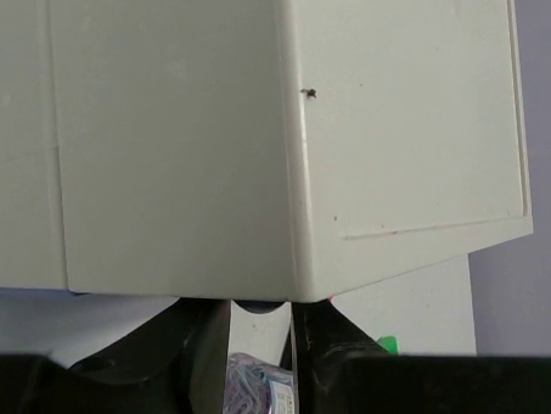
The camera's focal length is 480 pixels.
need distance pixel (251, 314) to pixel (231, 0)
I need it in cm. Digits only.

24

How far does the camera sit from pixel (415, 162) in cm? Digits only.

14

Check whether pixel (251, 314) lies at a greater depth than pixel (78, 115).

Yes.

Pixel (530, 101) and pixel (277, 78): distance in cm? Digits only.

75

does pixel (277, 78) sit further than 5 centimeters away from the lens

Yes.

